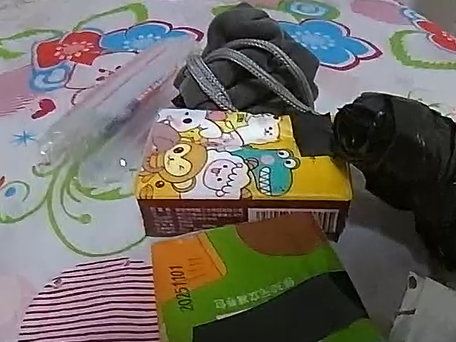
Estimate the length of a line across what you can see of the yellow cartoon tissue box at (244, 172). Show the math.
Real size ≈ 7.3 cm
Endpoints: (136, 173), (349, 172)
Size in pixels = √((349 - 136)² + (173 - 172)²) = 213 px
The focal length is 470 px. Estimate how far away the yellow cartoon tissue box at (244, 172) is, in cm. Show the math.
Distance = focal length × real size / size in pixels = 470 × 7.3 / 213 = 16.1 cm
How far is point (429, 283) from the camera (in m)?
0.129
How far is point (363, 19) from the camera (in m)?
0.323
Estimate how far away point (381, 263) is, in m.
0.161
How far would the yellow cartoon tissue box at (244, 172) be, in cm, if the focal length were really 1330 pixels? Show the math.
Distance = focal length × real size / size in pixels = 1330 × 7.3 / 213 = 45.6 cm
